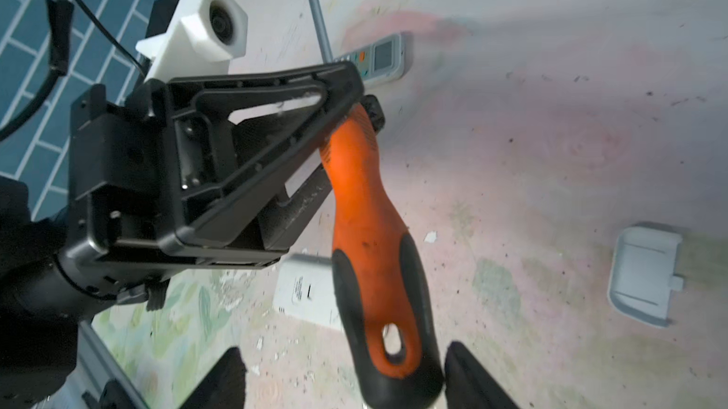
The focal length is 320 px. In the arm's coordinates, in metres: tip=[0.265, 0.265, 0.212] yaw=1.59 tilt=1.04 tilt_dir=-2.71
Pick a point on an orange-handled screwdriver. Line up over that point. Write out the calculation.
Orange-handled screwdriver: at (376, 267)
Spot straight below the gripper: (481, 349)
Offset right in the image ≈ 0.018 m, ignoring height (the point only appears left of the landing spot because of the viewpoint)
Offset up in the image ≈ 0.023 m
Image right, in the arm's axes = (cos(yaw), sin(yaw)) = (cos(1.59), sin(1.59)) = (-0.019, 1.000)
Image up, in the arm's axes = (-sin(yaw), cos(yaw)) = (-1.000, -0.019)
Move = offset right * image right + offset up * image up = 0.018 * (-0.019, 1.000) + 0.023 * (-1.000, -0.019) = (-0.023, 0.018) m
Target = tip + move = (0.265, 0.265) + (-0.023, 0.018) = (0.242, 0.283) m
Distance to move = sqrt((-0.023)^2 + 0.018^2) = 0.029 m
Lined up to begin with (within 0.02 m)? 0.029 >= 0.02, so no
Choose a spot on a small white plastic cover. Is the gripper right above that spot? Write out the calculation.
Small white plastic cover: at (645, 281)
Spot straight below the gripper: (481, 349)
Offset right in the image ≈ 0.109 m
Offset up in the image ≈ 0.037 m
Image right, in the arm's axes = (cos(yaw), sin(yaw)) = (cos(1.59), sin(1.59)) = (-0.019, 1.000)
Image up, in the arm's axes = (-sin(yaw), cos(yaw)) = (-1.000, -0.019)
Move = offset right * image right + offset up * image up = 0.109 * (-0.019, 1.000) + 0.037 * (-1.000, -0.019) = (-0.039, 0.108) m
Target = tip + move = (0.265, 0.265) + (-0.039, 0.108) = (0.226, 0.373) m
Distance to move = sqrt((-0.039)^2 + 0.108^2) = 0.115 m
Lined up (within 0.02 m)? 0.115 >= 0.02, so no
